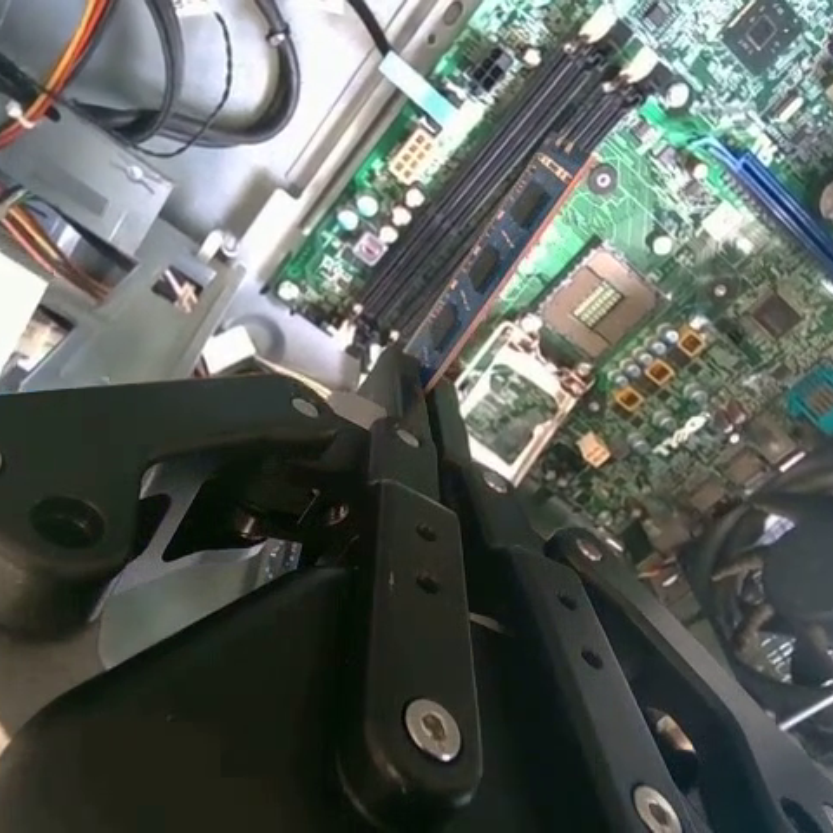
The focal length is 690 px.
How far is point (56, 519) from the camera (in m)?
0.07
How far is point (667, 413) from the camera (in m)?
0.33
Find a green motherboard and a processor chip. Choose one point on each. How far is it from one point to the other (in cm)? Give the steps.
Green motherboard: pixel (670, 342), depth ≈ 30.6 cm
Processor chip: pixel (604, 299), depth ≈ 30.3 cm
Gap across the image ≈ 3.6 cm
Depth gap = 30.6 - 30.3 = 0.3 cm
Distance = sqrt(gap across the image^2 + depth gap^2) = sqrt(3.6^2 + 0.3^2) = 3.6 cm
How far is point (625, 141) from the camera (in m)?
0.27
